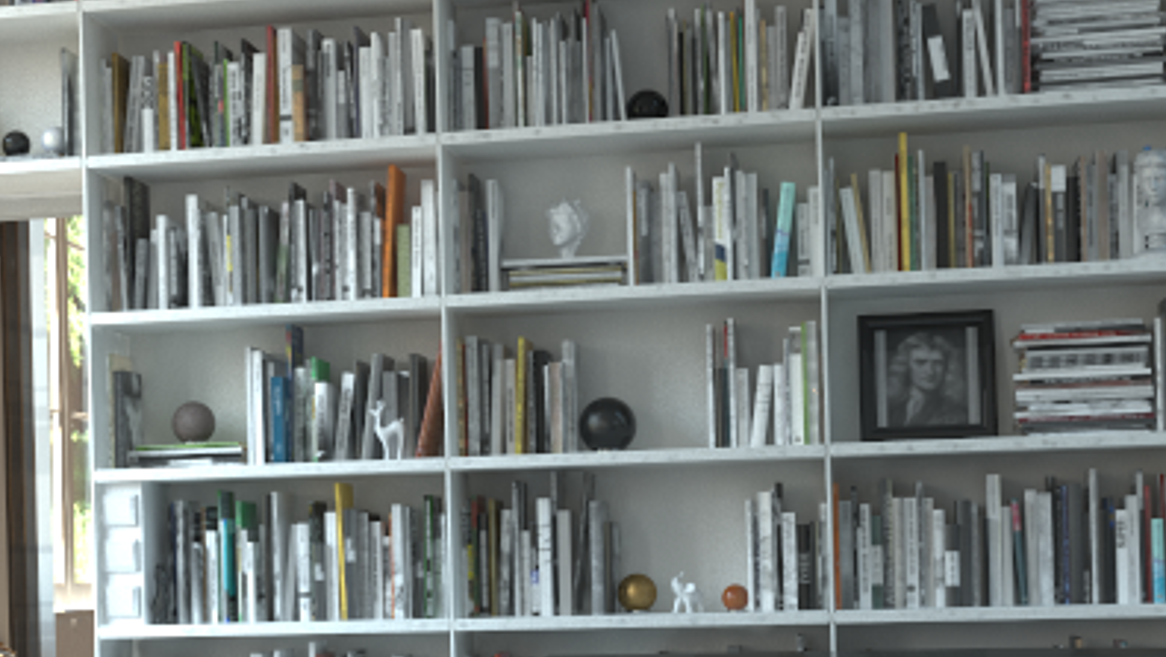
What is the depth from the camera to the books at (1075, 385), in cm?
578.4
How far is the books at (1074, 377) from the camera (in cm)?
578.4
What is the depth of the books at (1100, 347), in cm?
578.7
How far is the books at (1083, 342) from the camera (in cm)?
579.1
